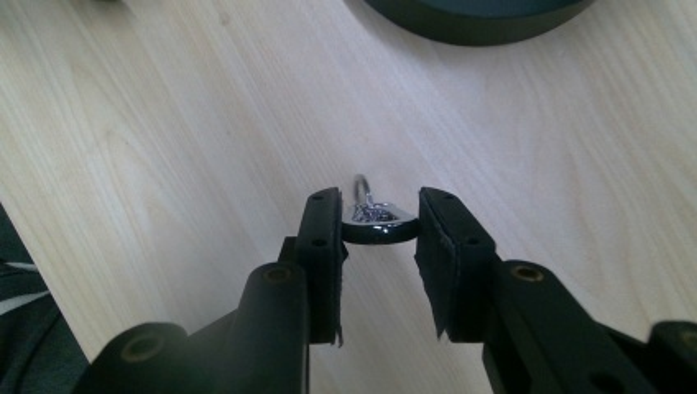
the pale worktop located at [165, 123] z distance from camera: 7.1 in
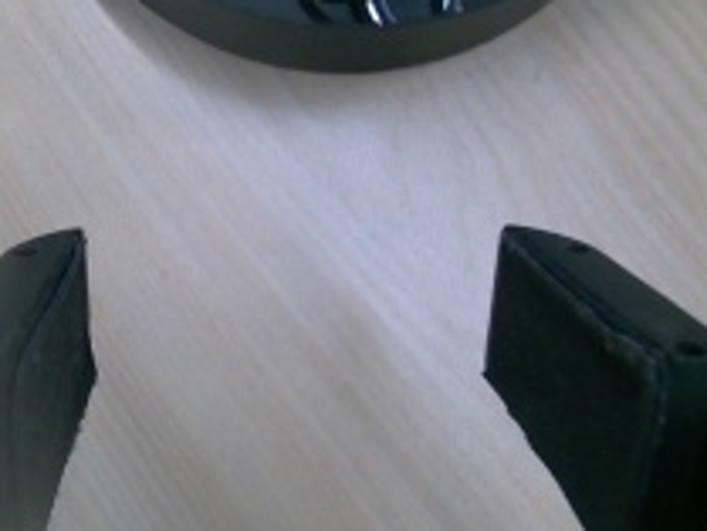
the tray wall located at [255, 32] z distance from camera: 6.1 in
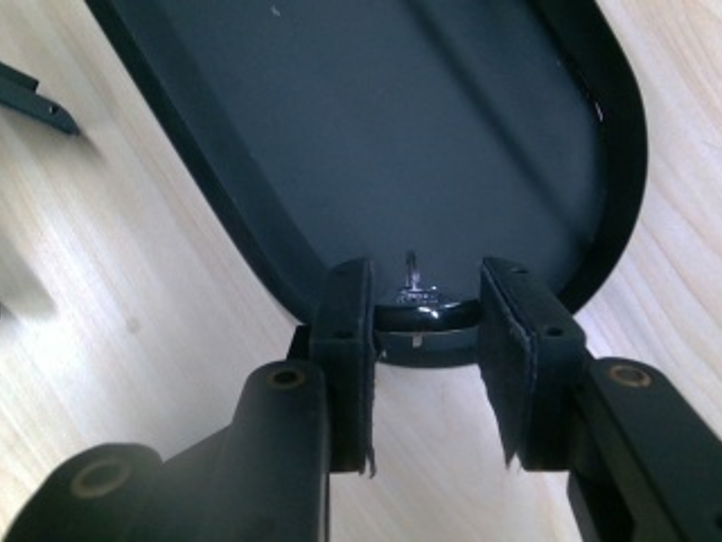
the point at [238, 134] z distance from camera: 8.1 in
